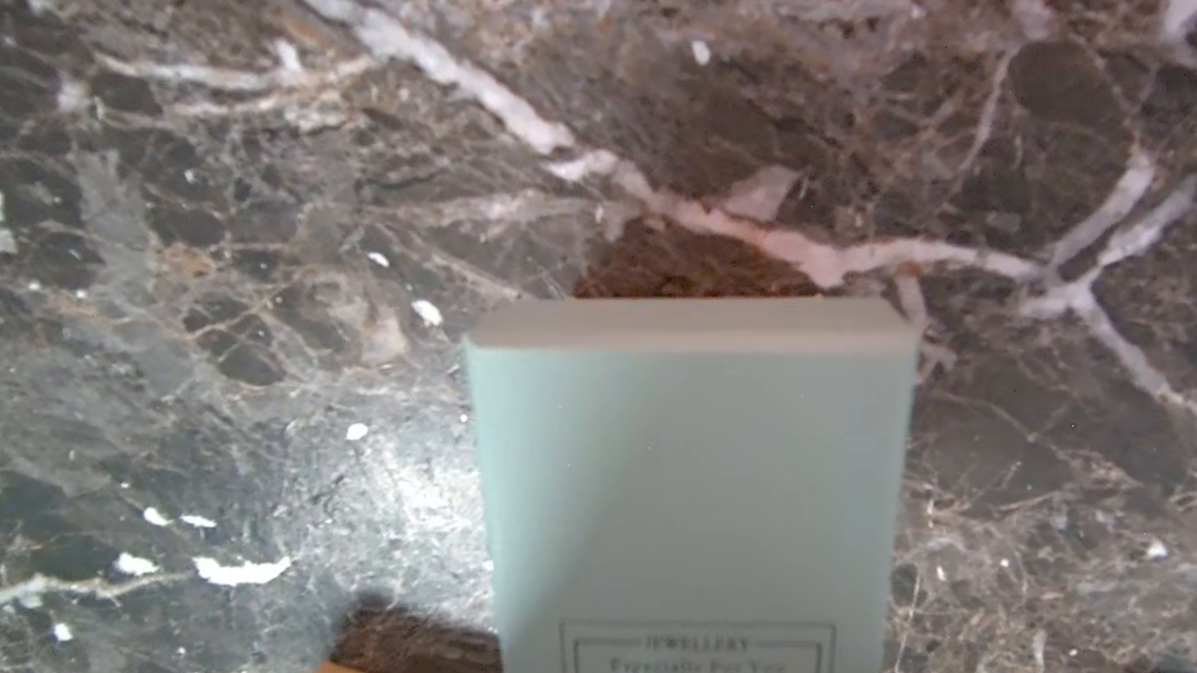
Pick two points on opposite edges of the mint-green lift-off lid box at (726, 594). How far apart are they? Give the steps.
True size ≈ 5.0 cm
Endpoints: (494, 594), (886, 594)
Apparent size = 886 − 494 = 392 px
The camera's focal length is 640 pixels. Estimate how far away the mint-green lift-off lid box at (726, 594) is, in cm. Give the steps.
Depth = focal length × true size / apparent size = 640 × 5.0 / 392 = 8.2 cm
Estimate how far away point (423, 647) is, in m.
0.146
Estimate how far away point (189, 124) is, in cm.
11.4
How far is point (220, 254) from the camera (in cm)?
12.0
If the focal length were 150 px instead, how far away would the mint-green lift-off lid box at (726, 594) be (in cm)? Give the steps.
Depth = focal length × true size / apparent size = 150 × 5.0 / 392 = 1.9 cm
